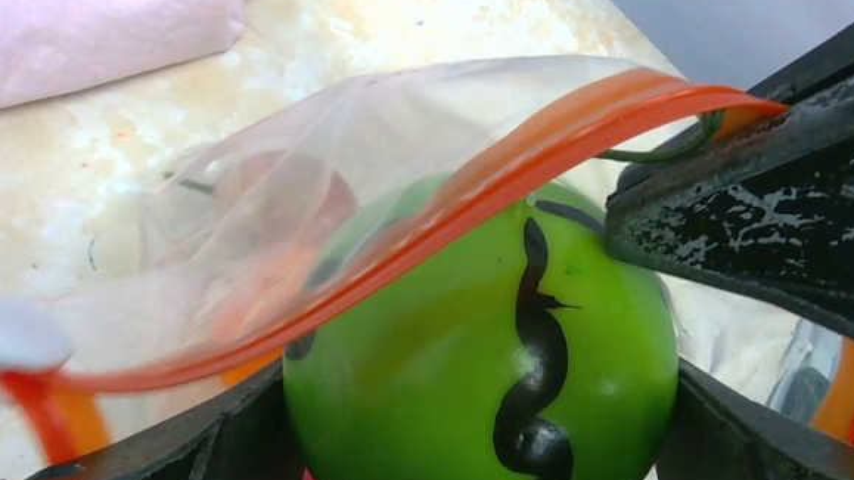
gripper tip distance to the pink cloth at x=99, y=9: 0.247 m
